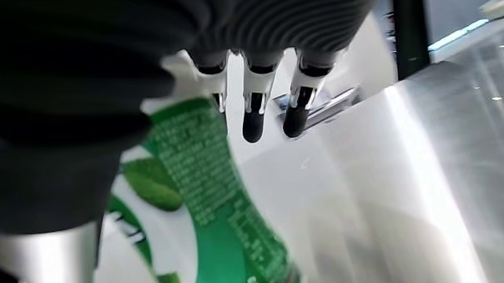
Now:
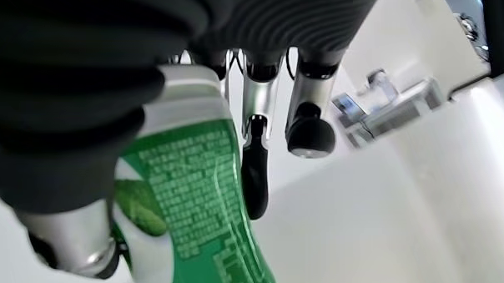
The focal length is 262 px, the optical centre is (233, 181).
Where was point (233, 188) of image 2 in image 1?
moved
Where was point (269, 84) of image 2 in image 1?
moved
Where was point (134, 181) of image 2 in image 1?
moved
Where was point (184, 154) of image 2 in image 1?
moved
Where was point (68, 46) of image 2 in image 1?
on the gripper
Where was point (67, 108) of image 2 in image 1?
on the gripper
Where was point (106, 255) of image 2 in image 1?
on the gripper
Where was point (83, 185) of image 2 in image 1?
on the gripper
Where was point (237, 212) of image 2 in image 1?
moved
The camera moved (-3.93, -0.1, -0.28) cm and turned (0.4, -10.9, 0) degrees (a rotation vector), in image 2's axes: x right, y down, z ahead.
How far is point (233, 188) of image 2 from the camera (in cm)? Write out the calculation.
Match in image 1: it moved, so can't triangulate
Depth by eye: about 9.4 cm
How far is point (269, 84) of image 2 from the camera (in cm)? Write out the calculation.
Match in image 1: it moved, so can't triangulate
Depth by eye: about 13.7 cm
